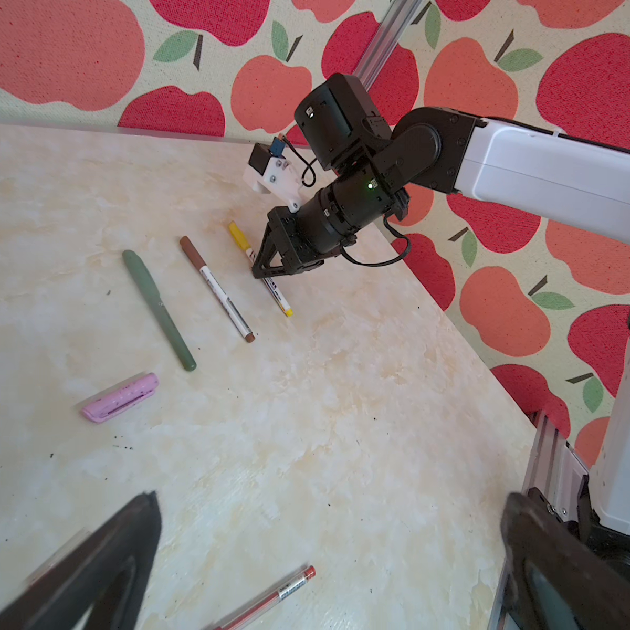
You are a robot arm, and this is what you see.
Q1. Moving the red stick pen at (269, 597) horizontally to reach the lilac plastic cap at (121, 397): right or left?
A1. left

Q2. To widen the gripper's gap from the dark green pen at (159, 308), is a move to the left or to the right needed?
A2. right

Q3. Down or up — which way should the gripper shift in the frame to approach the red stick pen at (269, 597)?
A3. down

